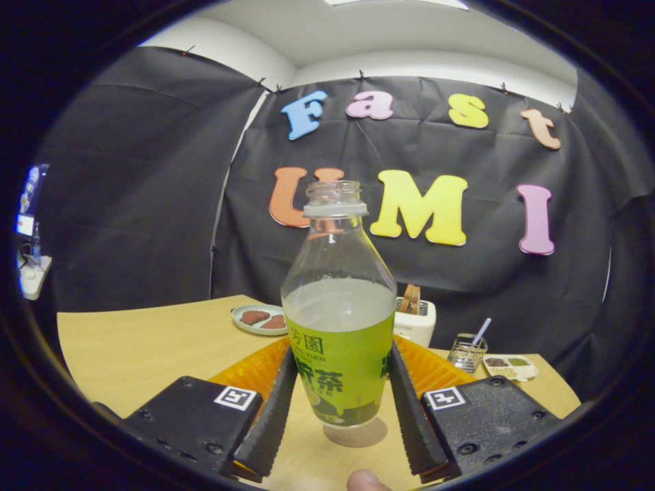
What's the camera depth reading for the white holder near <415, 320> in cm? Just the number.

39

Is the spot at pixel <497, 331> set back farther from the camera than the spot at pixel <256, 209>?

No

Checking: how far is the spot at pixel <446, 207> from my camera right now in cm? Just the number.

66

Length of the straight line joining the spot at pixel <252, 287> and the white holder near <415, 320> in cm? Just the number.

73

